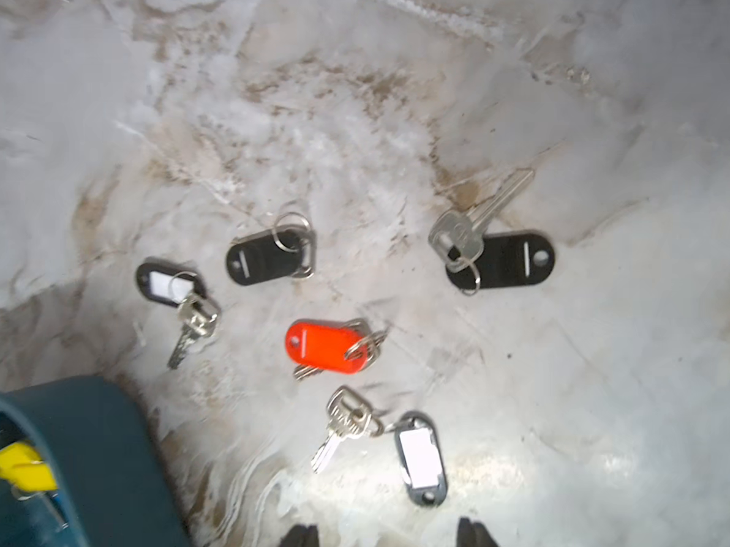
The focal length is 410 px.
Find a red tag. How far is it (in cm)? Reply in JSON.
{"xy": [326, 344], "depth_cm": 22.0}
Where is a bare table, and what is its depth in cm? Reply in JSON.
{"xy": [637, 390], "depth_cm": 18.3}
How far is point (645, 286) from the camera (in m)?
0.176
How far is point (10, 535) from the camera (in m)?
0.302
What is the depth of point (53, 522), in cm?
31.4
